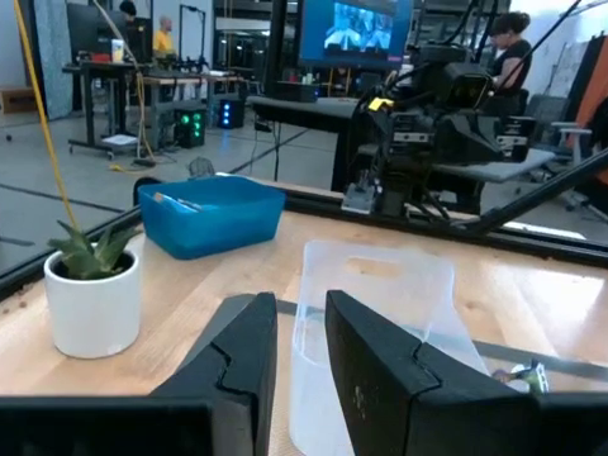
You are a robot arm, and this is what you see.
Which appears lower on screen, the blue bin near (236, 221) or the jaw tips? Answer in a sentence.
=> In the picture, the jaw tips appear lower than the blue bin near (236, 221).
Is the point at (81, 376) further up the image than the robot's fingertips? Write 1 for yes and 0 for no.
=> 0.
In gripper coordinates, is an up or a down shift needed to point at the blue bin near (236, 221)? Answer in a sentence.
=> Move down.
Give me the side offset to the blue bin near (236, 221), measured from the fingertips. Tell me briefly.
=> About 45 mm to the left, I think.
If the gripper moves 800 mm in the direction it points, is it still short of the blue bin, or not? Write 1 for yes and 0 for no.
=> 0
